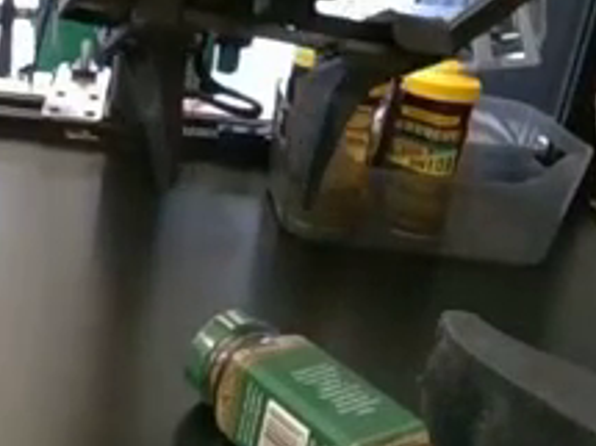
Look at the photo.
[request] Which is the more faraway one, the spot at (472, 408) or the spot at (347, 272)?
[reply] the spot at (347, 272)
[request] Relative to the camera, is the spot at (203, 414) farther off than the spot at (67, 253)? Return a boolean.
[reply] false
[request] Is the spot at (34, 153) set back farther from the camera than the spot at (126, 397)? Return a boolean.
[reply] true
